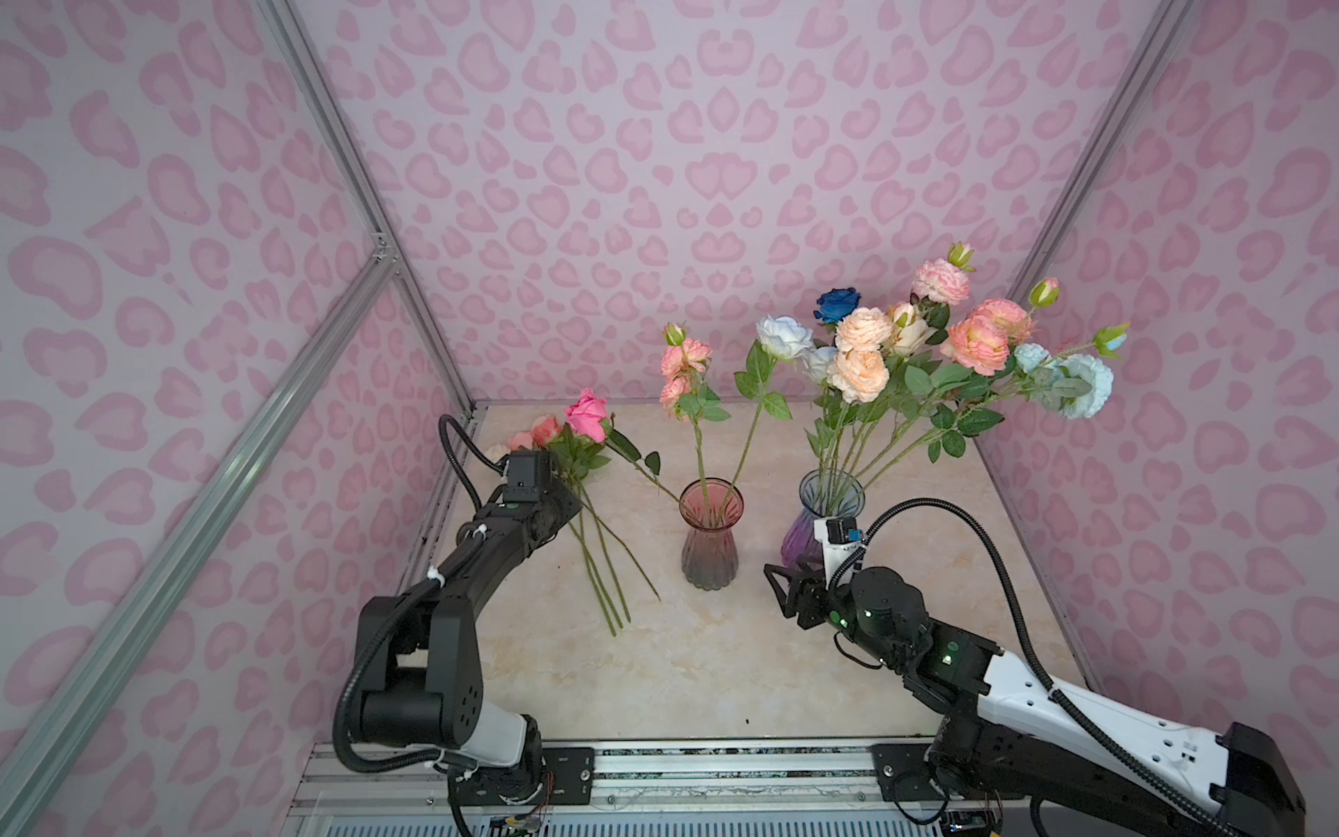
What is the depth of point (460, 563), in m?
0.536
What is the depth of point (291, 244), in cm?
74.8
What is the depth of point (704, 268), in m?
1.013
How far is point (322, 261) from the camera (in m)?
0.809
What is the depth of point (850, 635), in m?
0.648
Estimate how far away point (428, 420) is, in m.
1.133
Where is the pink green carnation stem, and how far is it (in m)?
(987, 342), 0.605 m
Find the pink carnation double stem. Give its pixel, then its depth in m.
(936, 283), 0.676 m
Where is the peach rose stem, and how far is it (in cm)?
(859, 374), 66.6 cm
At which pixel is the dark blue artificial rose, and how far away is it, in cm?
(833, 305), 76.1 cm
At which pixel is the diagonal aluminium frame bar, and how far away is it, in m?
(374, 275), 0.886 m
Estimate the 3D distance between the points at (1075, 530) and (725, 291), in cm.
78.0
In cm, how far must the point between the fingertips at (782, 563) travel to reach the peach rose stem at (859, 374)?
29.3
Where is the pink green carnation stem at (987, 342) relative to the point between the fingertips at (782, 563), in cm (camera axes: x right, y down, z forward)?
20.9, -29.2, -16.0
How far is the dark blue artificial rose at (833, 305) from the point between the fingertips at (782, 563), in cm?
38.3
